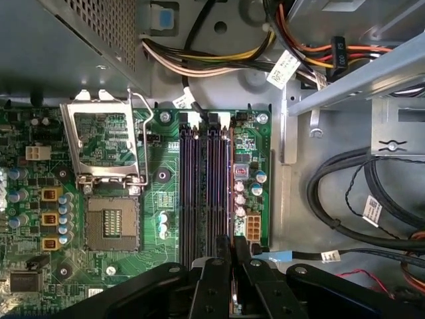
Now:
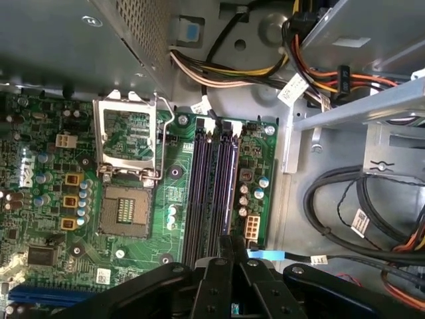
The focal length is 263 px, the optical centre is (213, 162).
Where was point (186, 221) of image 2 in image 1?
[179, 228]
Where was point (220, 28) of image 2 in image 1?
[196, 12]
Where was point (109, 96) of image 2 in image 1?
[77, 98]
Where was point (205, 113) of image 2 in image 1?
[189, 107]
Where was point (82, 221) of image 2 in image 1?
[65, 239]
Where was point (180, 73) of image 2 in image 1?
[157, 65]
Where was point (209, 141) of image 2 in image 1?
[196, 137]
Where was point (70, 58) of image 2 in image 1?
[12, 53]
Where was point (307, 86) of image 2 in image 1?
[299, 63]
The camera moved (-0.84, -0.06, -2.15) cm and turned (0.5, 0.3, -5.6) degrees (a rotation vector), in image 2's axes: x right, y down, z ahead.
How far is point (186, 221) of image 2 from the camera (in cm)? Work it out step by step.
Same point in image 1: (179, 228)
Lens distortion: small
Without the rotation = (179, 228) rotated by (-0.5, -0.3, 5.6) degrees = (171, 227)
Shift in x = 171 - 186 = -15 px
Pixels from centre = 171 - 213 = -42 px
Depth = (focal length · move right - pixels from centre · move ahead) / shift = (263 · (-0.84) - (-42) · (-2.15)) / (-15) = (-220.92 - 90.3) / (-15) = -311.22 / (-15) = 20.7 cm
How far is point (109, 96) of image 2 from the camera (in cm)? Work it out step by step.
Same point in image 1: (77, 98)
Lens distortion: small
Without the rotation = (77, 98) rotated by (-0.5, -0.3, 5.6) degrees = (82, 87)
Shift in x = 82 - 109 = -27 px
Pixels from centre = 82 - 213 = -131 px
Depth = (focal length · move right - pixels from centre · move ahead) / shift = (263 · (-0.84) - (-131) · (-2.15)) / (-27) = (-220.92 - 281.65) / (-27) = -502.57 / (-27) = 18.6 cm
